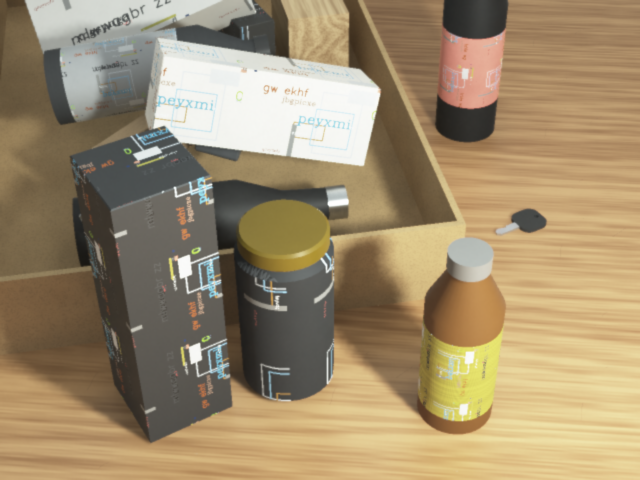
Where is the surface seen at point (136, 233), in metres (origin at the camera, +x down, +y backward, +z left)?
(-0.004, -0.645, 0.112)

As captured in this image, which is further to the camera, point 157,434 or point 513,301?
point 513,301

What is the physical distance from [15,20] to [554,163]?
0.66 meters

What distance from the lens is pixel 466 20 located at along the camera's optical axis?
96.9cm

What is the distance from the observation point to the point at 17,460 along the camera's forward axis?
0.75m

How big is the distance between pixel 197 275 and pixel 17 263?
284 millimetres

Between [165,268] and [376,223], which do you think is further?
[376,223]

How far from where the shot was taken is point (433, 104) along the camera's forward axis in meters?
1.11

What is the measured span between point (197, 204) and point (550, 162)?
1.561 feet

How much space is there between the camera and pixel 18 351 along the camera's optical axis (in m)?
0.83

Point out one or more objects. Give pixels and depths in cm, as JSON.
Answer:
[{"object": "bottle", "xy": [461, 341], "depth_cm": 70.5}, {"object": "block", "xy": [312, 30], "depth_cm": 108.4}]

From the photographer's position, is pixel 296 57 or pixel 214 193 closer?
pixel 214 193

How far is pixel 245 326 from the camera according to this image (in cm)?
75.5

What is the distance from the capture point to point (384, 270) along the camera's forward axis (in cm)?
84.7

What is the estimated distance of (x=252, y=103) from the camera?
878 millimetres

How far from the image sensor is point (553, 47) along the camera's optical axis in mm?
1196

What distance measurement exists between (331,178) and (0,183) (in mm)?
314

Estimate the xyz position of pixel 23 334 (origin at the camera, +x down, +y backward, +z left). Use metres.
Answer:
(0.074, -0.822, 0.231)
